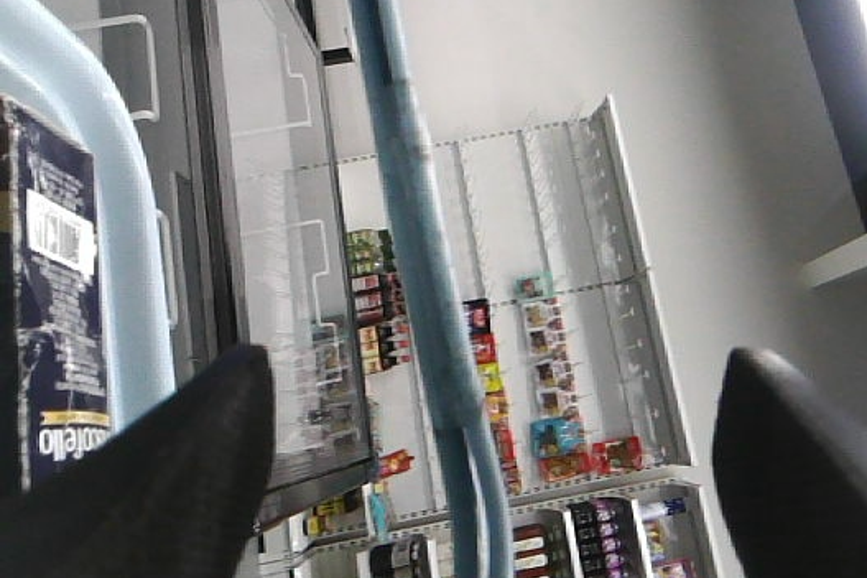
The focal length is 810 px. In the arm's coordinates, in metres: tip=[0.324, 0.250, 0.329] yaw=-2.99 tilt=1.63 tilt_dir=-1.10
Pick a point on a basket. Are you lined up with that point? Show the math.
Basket: pixel (122, 183)
Where the gripper would land, going straight down: (458, 409)
Offset right in the picture ≈ -0.046 m
Offset up in the picture ≈ 0.166 m
Picture right, in the arm's axes = (cos(yaw), sin(yaw)) = (cos(-2.99), sin(-2.99)) = (-0.989, -0.151)
Picture up, in the arm's axes = (-sin(yaw), cos(yaw)) = (0.151, -0.989)
Move = offset right × picture right + offset up × picture up = -0.046 × (-0.989, -0.151) + 0.166 × (0.151, -0.989) = (0.071, -0.157) m
Target = tip + move = (0.324, 0.250) + (0.071, -0.157) = (0.395, 0.093) m
Length of the move = √(0.071² + (-0.157)²) = 0.172 m
Lined up (within 0.02 m)? 0.172 ≥ 0.02, so no
